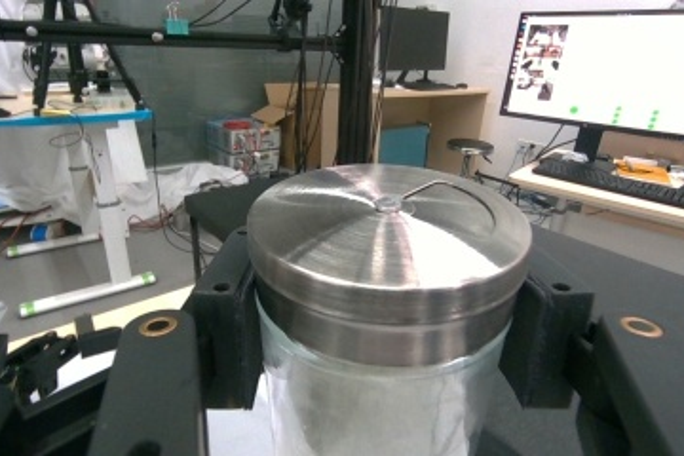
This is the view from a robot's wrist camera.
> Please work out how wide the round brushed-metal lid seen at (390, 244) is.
4.7 centimetres
